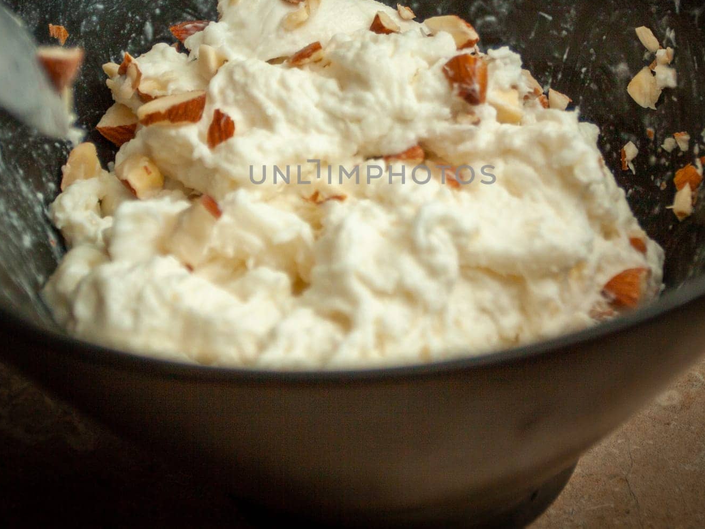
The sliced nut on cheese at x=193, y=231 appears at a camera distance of twenty-four centimetres.
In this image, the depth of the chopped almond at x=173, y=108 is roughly twenty-six centimetres.
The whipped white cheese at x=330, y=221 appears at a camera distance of twenty-four centimetres.
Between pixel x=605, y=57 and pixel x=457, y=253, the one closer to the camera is pixel x=457, y=253.
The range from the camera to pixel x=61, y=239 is twenty-seven centimetres.
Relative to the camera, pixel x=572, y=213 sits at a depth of twenty-five centimetres.
